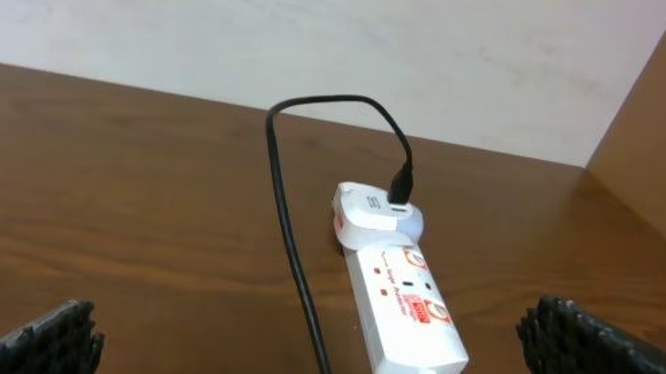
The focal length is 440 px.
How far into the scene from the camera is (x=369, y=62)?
0.598 m

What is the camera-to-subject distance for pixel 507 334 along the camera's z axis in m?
0.355

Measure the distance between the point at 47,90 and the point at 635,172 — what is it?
0.790 metres

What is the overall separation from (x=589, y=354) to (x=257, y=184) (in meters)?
0.393

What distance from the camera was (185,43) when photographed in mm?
552

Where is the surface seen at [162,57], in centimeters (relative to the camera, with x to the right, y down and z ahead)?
(-22.5, -17.1, 55.6)

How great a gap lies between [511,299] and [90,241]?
0.355m

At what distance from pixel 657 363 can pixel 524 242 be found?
1.441 ft

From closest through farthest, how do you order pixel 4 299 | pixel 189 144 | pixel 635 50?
pixel 4 299 → pixel 189 144 → pixel 635 50

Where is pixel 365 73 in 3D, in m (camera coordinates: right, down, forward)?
(0.043, -0.157, 0.606)

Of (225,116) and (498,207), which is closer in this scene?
(498,207)

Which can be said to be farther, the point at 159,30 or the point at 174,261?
the point at 159,30

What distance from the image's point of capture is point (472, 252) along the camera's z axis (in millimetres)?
444

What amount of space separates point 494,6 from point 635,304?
38.4 cm

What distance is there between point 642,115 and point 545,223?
259 millimetres

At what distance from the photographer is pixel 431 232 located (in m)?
0.456

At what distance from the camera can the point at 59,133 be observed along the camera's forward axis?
1.457 feet

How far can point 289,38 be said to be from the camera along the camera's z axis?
566 mm

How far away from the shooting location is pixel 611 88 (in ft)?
2.186

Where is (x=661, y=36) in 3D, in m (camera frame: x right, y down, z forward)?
(0.451, -0.207, 0.630)

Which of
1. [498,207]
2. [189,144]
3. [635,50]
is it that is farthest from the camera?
[635,50]

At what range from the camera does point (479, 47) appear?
608mm

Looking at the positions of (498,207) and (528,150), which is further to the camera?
(528,150)
